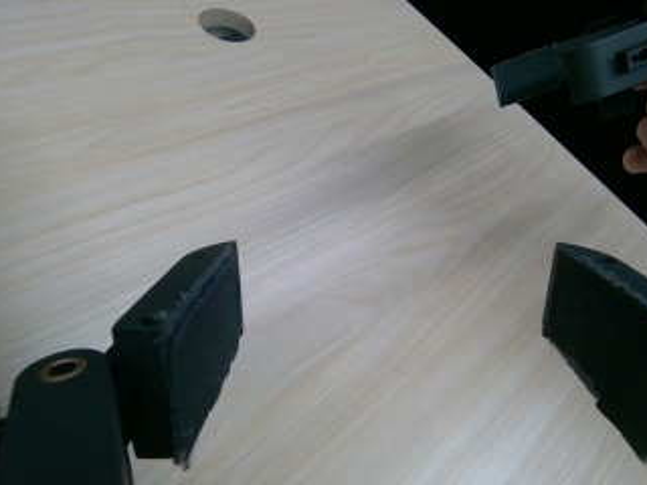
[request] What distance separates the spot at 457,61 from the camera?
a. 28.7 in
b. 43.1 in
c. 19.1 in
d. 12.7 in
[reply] c.
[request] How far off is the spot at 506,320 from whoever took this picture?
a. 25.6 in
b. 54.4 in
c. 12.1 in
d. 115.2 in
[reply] c.
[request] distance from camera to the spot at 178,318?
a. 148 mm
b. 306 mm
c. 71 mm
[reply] c.
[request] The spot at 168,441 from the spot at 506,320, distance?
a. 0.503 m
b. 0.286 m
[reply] b.
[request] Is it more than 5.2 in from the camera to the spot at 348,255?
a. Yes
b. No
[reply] a.
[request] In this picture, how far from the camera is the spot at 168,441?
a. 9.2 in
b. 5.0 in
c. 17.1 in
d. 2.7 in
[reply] d.
